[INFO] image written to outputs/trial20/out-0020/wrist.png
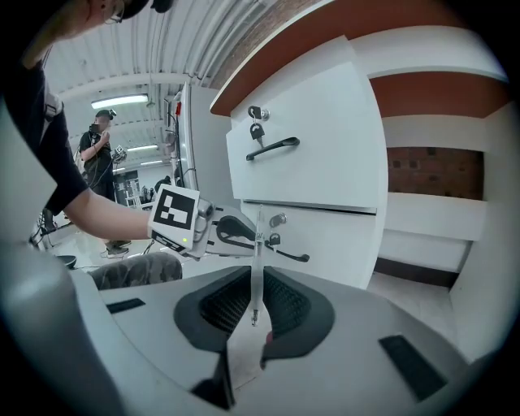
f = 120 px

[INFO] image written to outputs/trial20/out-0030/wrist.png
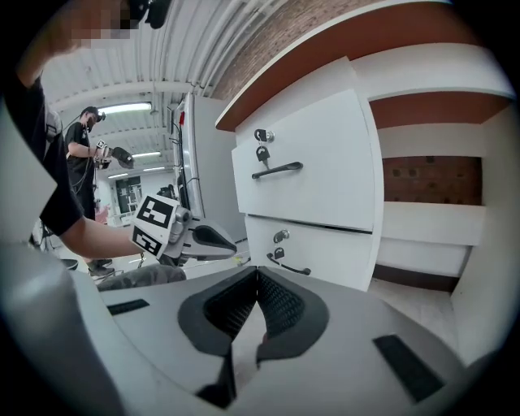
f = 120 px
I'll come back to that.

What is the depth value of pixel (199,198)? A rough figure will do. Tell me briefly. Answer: Roughly 102 cm from the viewpoint.
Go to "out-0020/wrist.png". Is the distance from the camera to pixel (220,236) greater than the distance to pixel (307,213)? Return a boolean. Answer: True
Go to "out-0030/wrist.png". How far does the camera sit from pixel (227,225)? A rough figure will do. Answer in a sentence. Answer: Its depth is about 120 cm.
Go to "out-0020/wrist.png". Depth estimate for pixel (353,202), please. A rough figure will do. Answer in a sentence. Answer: It's 12 cm away.
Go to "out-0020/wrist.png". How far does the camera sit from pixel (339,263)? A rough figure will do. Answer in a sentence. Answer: Pixel (339,263) sits about 16 cm away.
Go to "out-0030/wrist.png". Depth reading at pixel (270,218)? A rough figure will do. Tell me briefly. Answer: About 27 cm.
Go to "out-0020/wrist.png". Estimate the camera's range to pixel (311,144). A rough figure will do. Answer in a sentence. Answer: That's 15 cm.
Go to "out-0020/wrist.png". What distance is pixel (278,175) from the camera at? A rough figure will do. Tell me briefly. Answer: Somewhere near 20 cm.
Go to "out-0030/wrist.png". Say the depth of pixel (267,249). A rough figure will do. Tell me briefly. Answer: 30 cm from the camera.
